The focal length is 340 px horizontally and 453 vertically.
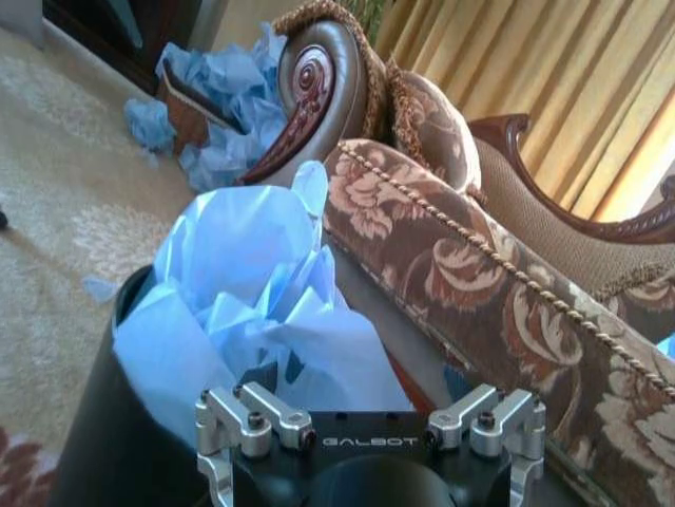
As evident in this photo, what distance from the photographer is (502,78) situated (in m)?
2.107

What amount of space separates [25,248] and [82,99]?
79.9 centimetres

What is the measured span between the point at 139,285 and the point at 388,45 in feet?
8.600

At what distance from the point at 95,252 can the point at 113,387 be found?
58.9 cm

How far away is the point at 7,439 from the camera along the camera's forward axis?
1.290 ft

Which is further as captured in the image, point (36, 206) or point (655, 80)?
point (655, 80)

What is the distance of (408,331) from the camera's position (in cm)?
74.1

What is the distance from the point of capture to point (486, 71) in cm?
215.8

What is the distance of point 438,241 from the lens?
685mm

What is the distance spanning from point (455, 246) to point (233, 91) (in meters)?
1.091

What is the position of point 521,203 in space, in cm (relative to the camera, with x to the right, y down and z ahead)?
(75.6, -17.8, 142.6)

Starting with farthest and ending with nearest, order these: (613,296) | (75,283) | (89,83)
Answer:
(89,83) → (613,296) → (75,283)

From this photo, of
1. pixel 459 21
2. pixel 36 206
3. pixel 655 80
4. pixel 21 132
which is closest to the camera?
pixel 36 206

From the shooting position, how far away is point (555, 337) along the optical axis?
57.9 centimetres

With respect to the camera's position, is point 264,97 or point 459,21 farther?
point 459,21

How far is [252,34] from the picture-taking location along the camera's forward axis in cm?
226.3

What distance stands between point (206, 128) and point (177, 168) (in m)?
0.190

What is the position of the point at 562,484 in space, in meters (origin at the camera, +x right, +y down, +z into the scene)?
(0.381, 0.289, 0.583)

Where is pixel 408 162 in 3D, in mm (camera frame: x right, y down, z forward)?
(156, -169, 788)

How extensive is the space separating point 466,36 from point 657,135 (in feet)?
3.673

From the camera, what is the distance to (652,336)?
961 millimetres

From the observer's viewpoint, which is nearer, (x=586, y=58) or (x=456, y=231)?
(x=456, y=231)

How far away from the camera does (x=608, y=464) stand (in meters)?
0.520
